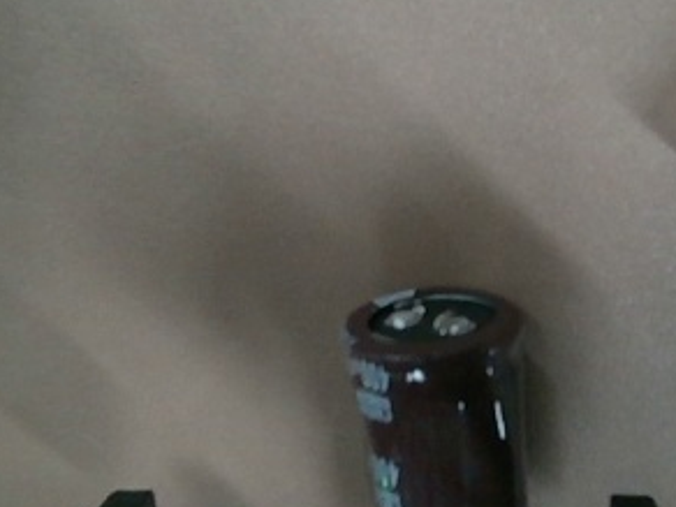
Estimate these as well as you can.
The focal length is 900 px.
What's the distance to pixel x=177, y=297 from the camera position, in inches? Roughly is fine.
7 inches
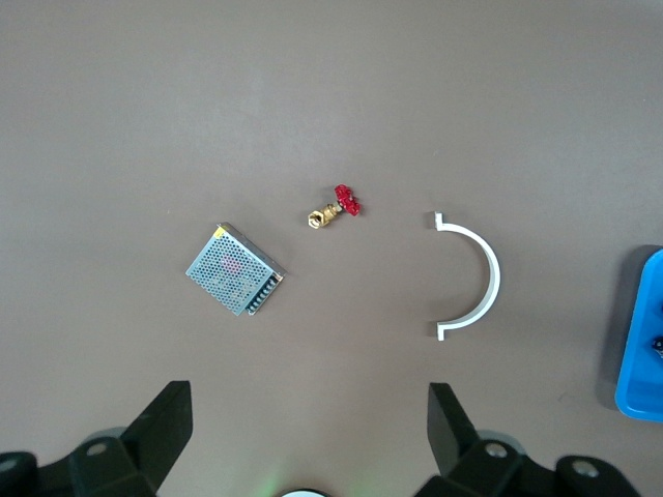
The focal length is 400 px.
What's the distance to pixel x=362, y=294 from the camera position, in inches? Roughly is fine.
25 inches
